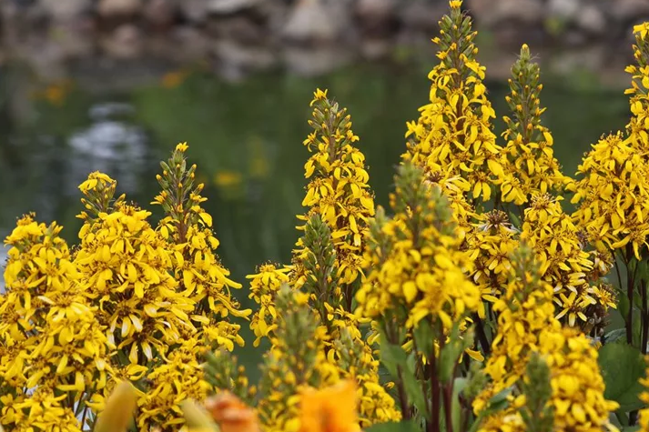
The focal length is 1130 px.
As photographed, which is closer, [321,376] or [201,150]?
[321,376]

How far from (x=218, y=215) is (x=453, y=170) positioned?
4069mm

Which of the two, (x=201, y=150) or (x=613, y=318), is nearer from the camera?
(x=613, y=318)

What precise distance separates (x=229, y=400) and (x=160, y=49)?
1223 centimetres

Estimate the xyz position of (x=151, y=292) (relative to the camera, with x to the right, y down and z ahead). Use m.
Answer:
(-0.30, 0.13, 1.95)

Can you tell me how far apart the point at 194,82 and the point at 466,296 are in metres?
9.43

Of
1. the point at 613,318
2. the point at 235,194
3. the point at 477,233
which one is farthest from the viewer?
the point at 235,194

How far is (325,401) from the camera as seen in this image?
1.29 metres

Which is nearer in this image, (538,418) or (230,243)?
(538,418)

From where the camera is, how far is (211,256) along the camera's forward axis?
82.0 inches

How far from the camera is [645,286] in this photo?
233cm

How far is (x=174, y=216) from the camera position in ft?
7.06

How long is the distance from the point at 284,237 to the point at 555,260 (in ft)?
12.0

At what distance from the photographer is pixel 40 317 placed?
1830mm

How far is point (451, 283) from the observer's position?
155 centimetres

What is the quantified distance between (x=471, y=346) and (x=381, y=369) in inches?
9.3

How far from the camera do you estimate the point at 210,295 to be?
211 cm

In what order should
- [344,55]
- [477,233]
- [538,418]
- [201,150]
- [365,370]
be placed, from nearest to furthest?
[538,418], [365,370], [477,233], [201,150], [344,55]

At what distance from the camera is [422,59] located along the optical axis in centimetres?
1187

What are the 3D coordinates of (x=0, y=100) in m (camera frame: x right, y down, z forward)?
(-2.88, -1.03, 10.12)

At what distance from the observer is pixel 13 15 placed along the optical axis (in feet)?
48.0

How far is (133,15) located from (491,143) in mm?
12775

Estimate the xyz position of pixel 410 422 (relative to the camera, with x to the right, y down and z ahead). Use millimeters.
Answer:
(126, 305, 1666)
